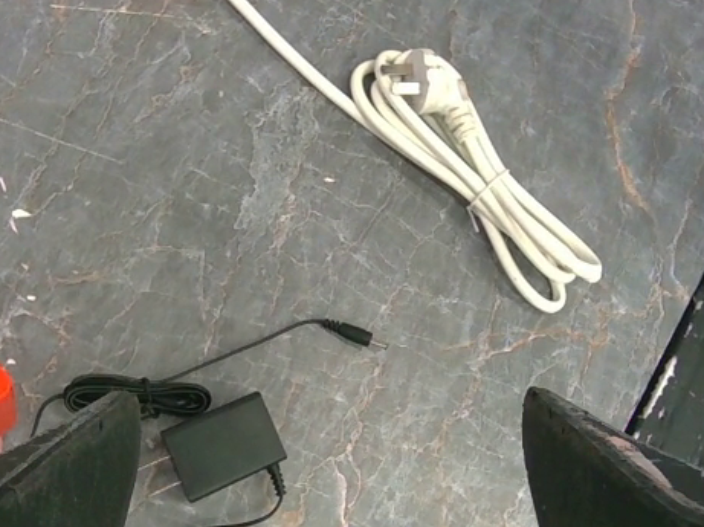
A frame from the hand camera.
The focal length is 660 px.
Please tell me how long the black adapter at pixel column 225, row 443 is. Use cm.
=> about 4.7 cm
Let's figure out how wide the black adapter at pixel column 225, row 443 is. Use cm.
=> about 3.4 cm
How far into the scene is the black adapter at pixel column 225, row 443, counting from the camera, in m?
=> about 0.297 m
